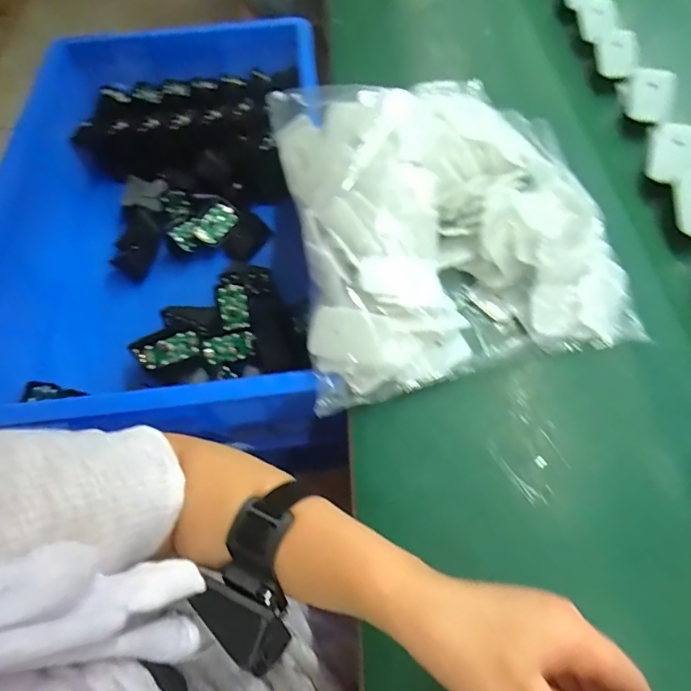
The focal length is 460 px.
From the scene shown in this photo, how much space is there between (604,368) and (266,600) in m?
0.312

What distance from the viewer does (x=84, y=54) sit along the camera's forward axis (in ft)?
2.072

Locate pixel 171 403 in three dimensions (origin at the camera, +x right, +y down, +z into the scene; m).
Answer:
(-0.148, 0.049, 0.390)

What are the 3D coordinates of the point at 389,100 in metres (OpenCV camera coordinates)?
(0.043, -0.240, 0.450)

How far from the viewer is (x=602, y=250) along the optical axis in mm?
404

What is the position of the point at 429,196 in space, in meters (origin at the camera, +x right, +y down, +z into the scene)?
(0.079, -0.139, 0.430)

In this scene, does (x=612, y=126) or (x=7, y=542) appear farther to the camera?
(x=612, y=126)

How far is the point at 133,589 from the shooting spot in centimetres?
21.7

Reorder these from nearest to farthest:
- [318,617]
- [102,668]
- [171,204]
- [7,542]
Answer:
[7,542]
[102,668]
[318,617]
[171,204]

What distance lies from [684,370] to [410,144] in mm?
307

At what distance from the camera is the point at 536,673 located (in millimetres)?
205

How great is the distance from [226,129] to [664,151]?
1.793ft

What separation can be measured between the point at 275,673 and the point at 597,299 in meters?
0.401

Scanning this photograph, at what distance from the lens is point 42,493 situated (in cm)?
20.9

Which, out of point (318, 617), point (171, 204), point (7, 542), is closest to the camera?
point (7, 542)

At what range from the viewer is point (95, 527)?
0.749 ft

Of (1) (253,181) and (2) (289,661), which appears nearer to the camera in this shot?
(2) (289,661)

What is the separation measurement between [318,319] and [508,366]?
165 mm

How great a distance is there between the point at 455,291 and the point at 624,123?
310mm

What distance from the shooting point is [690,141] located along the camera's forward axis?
46.7 cm

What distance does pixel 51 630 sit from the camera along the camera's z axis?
6.80 inches

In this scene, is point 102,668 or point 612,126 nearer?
point 102,668

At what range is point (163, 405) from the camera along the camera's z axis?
39.0cm
